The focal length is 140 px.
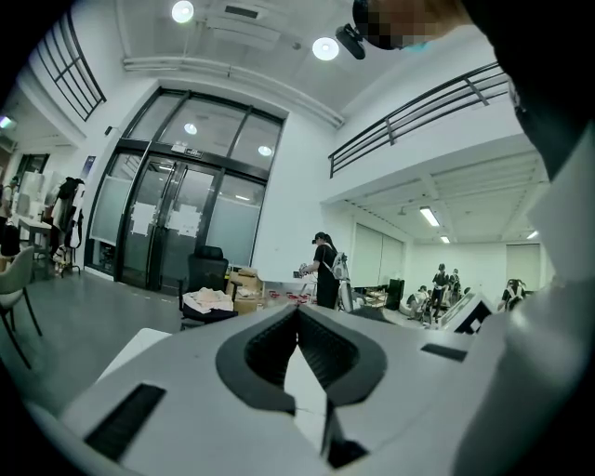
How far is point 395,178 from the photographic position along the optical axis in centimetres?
175.0

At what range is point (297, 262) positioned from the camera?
274.6cm

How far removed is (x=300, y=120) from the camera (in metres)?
2.984

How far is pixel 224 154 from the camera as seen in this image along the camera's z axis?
2.455m

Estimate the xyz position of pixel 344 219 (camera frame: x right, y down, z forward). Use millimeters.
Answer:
(1179, -433, 3372)

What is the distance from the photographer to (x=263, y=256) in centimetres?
249.1

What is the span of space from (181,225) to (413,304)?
6.236 metres

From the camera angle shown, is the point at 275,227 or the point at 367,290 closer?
the point at 275,227

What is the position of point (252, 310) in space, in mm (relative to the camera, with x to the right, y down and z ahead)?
(-561, 920, 1618)

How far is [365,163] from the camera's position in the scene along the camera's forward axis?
2050 mm

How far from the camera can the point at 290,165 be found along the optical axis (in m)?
2.797

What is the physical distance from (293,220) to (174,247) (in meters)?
2.291

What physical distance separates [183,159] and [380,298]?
6.216m

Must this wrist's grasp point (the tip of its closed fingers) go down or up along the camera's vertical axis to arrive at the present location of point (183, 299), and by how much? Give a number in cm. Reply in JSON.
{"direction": "down", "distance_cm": 57.7}

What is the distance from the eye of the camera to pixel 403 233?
4787 mm

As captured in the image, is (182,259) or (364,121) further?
(364,121)

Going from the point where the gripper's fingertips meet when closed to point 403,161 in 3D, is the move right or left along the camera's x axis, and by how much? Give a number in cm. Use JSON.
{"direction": "right", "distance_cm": 141.4}

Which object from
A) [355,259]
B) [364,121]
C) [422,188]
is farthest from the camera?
[355,259]

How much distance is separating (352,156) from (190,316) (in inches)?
142.49

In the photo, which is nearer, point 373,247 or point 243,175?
point 243,175

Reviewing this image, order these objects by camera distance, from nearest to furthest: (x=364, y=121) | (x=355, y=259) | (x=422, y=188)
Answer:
1. (x=422, y=188)
2. (x=364, y=121)
3. (x=355, y=259)

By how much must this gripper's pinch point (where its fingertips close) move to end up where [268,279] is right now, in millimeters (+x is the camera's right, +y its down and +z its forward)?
(-423, 559, 1862)

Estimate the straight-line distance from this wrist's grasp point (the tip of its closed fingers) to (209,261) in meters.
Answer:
1.994

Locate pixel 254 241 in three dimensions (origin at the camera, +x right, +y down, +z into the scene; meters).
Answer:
(-0.835, 0.078, 2.691)

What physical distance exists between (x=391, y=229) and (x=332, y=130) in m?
3.748

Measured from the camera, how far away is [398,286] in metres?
4.160

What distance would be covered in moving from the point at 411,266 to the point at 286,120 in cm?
673.6
